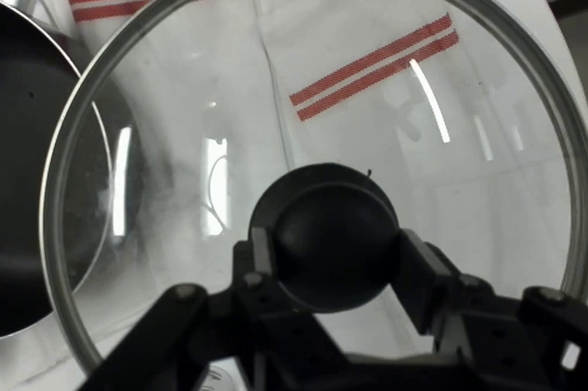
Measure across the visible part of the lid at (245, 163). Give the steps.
Real span ≈ 24.6 cm
Edges: (42, 193), (579, 114)
Span in pixels = sqrt((579 - 42)^2 + (193 - 114)^2) = 543 px
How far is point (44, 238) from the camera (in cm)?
20.1
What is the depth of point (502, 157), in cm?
37.7
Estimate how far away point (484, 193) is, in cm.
38.2
